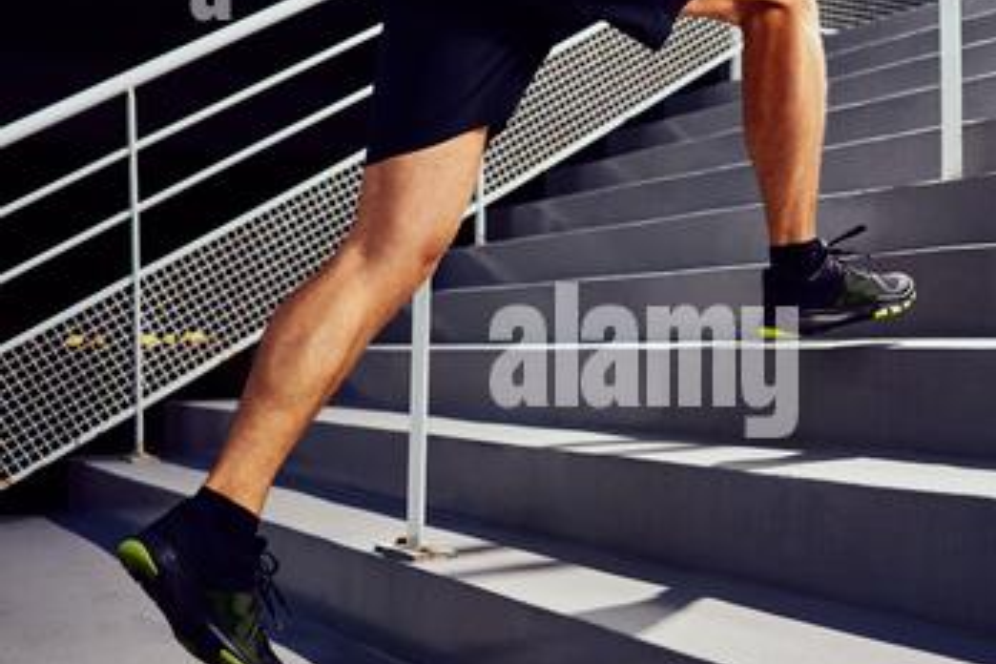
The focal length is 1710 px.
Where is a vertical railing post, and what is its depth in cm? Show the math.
Pixel: (135, 273)
Opposite edges: (133, 87), (141, 456)
Size in the image = sqrt((141 - 133)^2 + (456 - 87)^2) = 369 px
True size: about 92.2 cm
Depth = focal length * true size / size in the image = 1710 * 92.2 / 369 = 427.3 cm
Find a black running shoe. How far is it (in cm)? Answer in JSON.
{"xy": [213, 599], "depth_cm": 240.9}
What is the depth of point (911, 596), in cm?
248.2
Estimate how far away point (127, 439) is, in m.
4.475
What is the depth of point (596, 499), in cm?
293.2
